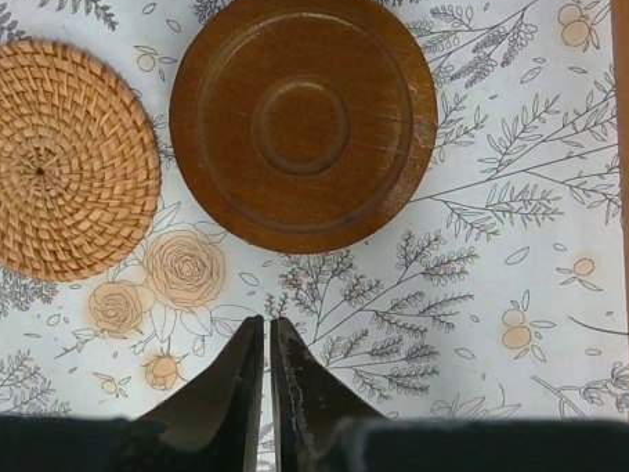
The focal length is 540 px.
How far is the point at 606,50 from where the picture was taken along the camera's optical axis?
0.227 meters

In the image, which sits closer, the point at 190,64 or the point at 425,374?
the point at 190,64

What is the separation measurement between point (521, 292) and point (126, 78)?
19.9 cm

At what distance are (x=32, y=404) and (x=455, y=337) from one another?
0.714 ft

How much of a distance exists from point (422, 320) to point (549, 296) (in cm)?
5.7

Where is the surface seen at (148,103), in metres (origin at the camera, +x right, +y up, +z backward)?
(-0.072, 0.058, -0.233)

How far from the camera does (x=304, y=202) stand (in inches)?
9.18

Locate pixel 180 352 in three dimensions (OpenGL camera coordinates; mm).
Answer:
(-66, -57, -260)

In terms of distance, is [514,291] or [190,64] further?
[514,291]

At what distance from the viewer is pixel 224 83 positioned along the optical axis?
22.1 cm

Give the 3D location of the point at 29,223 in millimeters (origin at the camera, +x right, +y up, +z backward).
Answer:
(-132, 6, -240)

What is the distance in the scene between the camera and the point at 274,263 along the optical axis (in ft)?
0.816

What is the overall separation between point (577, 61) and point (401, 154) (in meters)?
0.079

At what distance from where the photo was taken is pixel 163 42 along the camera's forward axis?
0.227m

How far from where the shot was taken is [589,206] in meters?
0.241

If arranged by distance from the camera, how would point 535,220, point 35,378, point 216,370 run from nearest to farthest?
point 216,370 < point 535,220 < point 35,378

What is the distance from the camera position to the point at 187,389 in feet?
0.299

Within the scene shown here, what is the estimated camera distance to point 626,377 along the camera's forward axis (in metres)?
0.259

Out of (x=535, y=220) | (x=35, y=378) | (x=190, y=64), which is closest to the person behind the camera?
(x=190, y=64)

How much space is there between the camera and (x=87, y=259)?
24.3cm

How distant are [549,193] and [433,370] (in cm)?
9.5

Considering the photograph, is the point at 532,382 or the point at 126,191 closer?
the point at 126,191

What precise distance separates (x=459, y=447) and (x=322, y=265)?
0.707ft
